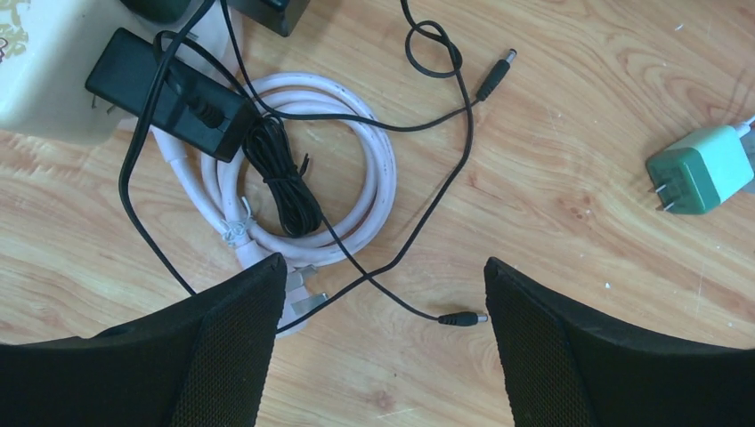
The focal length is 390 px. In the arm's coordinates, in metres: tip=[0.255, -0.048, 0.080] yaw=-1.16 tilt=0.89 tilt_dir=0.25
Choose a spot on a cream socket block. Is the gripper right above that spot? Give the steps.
Cream socket block: pixel (45, 84)
Spot straight below the gripper: (361, 250)
Error right in the image: about -0.107 m
Error up in the image: about 0.057 m
Image right, in the arm's axes = (cos(yaw), sin(yaw)) = (cos(-1.16), sin(-1.16)) = (0.399, -0.917)
Image up, in the arm's axes = (-sin(yaw), cos(yaw)) = (0.917, 0.399)
Move = error right * image right + error up * image up = -0.107 * (0.399, -0.917) + 0.057 * (0.917, 0.399) = (0.010, 0.121) m
New position = tip + move = (0.255, -0.048) + (0.010, 0.121) = (0.265, 0.073) m
Length of the move = sqrt(0.010^2 + 0.121^2) = 0.121 m
Lined up (within 0.02 m)? 0.121 >= 0.02, so no
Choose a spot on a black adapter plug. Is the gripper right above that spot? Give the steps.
Black adapter plug: pixel (170, 96)
Spot straight below the gripper: (361, 250)
Error right in the image: about -0.077 m
Error up in the image: about 0.061 m
Image right, in the arm's axes = (cos(yaw), sin(yaw)) = (cos(-1.16), sin(-1.16)) = (0.399, -0.917)
Image up, in the arm's axes = (-sin(yaw), cos(yaw)) = (0.917, 0.399)
Move = error right * image right + error up * image up = -0.077 * (0.399, -0.917) + 0.061 * (0.917, 0.399) = (0.025, 0.095) m
New position = tip + move = (0.255, -0.048) + (0.025, 0.095) = (0.280, 0.047) m
Length of the move = sqrt(0.025^2 + 0.095^2) = 0.098 m
Lined up (within 0.02 m)? 0.098 >= 0.02, so no
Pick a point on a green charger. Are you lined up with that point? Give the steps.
Green charger: pixel (703, 170)
Spot straight below the gripper: (361, 250)
Error right in the image: about 0.199 m
Error up in the image: about 0.050 m
Image right, in the arm's axes = (cos(yaw), sin(yaw)) = (cos(-1.16), sin(-1.16)) = (0.399, -0.917)
Image up, in the arm's axes = (-sin(yaw), cos(yaw)) = (0.917, 0.399)
Move = error right * image right + error up * image up = 0.199 * (0.399, -0.917) + 0.050 * (0.917, 0.399) = (0.125, -0.163) m
New position = tip + move = (0.255, -0.048) + (0.125, -0.163) = (0.380, -0.211) m
Length of the move = sqrt(0.125^2 + (-0.163)^2) = 0.205 m
Lined up (within 0.02 m)? 0.205 >= 0.02, so no
